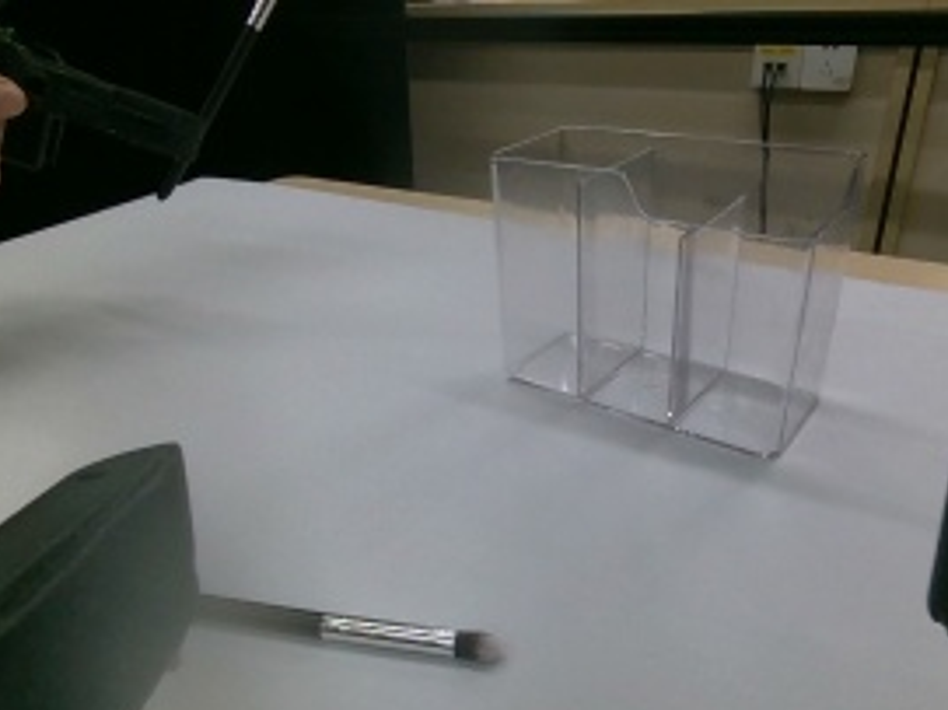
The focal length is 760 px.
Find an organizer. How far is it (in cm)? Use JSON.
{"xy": [676, 236], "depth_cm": 26.3}
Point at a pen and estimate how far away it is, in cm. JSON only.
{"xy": [439, 641], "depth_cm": 21.7}
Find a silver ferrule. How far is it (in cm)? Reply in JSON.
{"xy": [355, 631], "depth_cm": 22.3}
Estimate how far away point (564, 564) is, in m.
0.245
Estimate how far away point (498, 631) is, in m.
0.223
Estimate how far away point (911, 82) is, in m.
1.276
